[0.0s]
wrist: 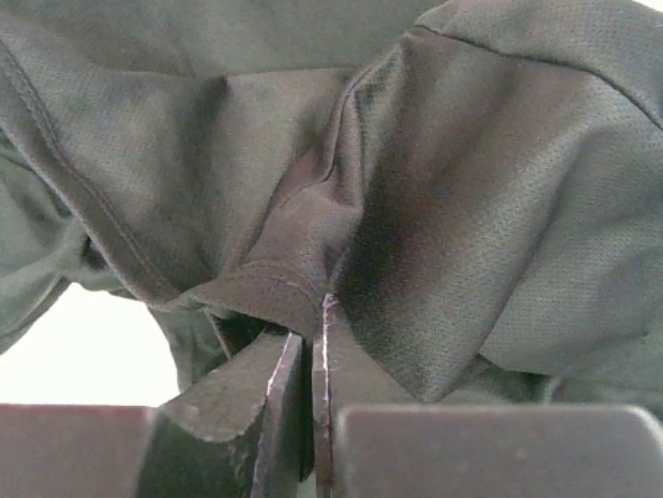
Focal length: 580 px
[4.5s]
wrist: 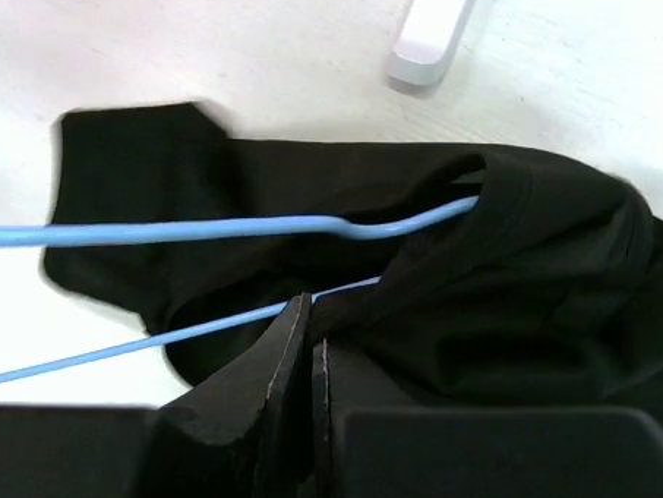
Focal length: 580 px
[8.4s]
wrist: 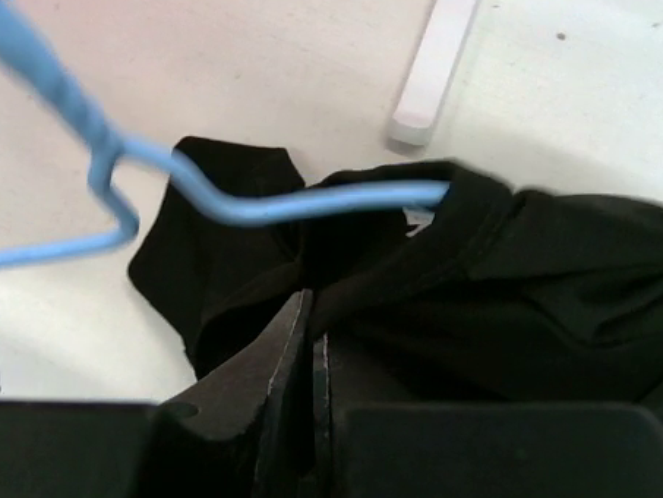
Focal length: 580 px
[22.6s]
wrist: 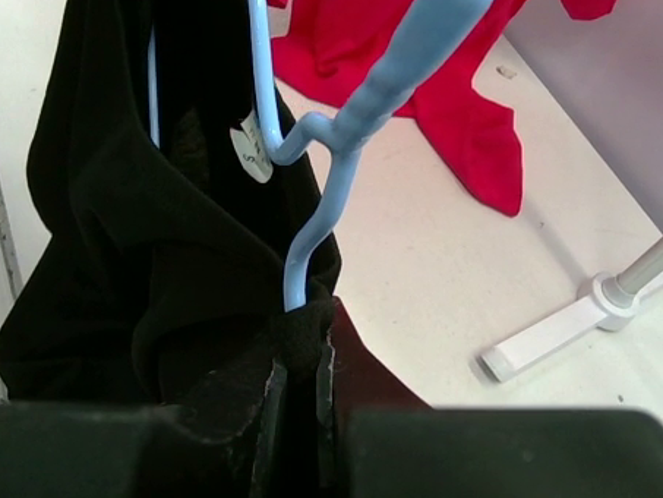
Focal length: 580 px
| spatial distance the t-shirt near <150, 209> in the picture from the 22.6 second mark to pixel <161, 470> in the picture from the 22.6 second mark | 15.0cm |
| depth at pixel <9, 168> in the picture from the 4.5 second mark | 39.8cm |
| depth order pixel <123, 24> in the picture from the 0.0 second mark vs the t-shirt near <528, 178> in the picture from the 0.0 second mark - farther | pixel <123, 24> in the picture from the 0.0 second mark |
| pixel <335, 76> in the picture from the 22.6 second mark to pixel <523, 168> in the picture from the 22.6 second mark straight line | 25.5cm |
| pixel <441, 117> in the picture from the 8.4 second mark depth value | 43.3cm |
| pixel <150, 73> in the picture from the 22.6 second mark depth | 18.7cm |
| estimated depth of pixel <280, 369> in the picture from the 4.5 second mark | 9.3cm |
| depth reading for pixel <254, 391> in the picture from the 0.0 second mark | 8.3cm |
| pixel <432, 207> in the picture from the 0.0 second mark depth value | 18.3cm |
